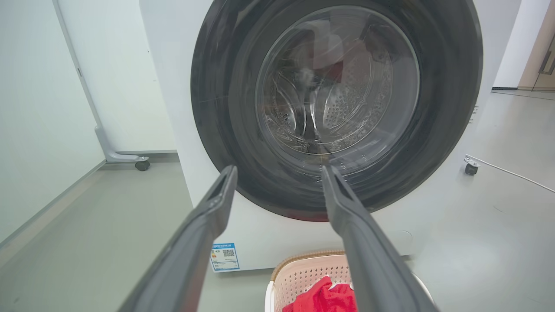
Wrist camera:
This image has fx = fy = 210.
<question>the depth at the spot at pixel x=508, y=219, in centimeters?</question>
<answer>about 78 centimeters</answer>
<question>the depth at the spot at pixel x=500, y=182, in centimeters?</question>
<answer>about 100 centimeters</answer>
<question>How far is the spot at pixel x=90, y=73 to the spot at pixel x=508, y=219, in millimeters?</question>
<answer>about 1913 millimeters</answer>
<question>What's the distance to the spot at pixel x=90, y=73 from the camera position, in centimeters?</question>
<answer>about 94 centimeters</answer>
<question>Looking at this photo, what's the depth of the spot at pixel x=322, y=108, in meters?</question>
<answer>about 0.43 meters</answer>
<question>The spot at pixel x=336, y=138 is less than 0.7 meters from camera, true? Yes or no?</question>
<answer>yes</answer>
